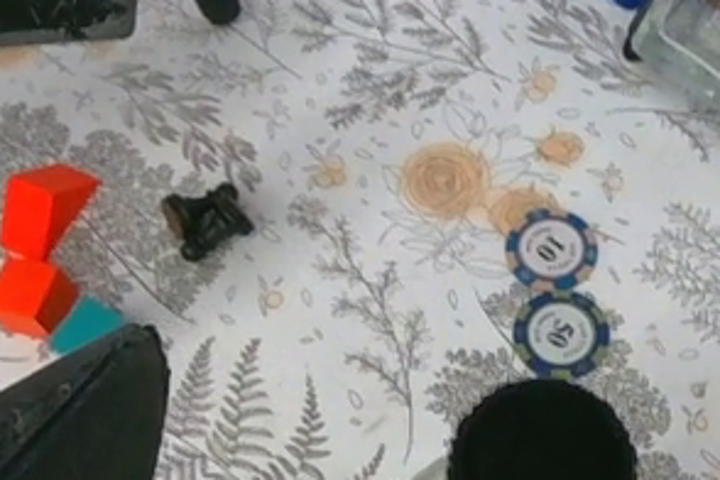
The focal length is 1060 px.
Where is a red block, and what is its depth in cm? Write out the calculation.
Position in the image: (50, 192)
Edge pixels: (7, 247), (66, 166)
Size in pixels = √((66 - 7)² + (247 - 166)²) = 100 px
True size ≈ 4.4 cm
Depth = focal length · true size / size in pixels = 1060 · 4.4 / 100 = 46.6 cm
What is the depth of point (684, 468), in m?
0.409
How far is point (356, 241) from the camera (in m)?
0.468
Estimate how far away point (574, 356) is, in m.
0.432
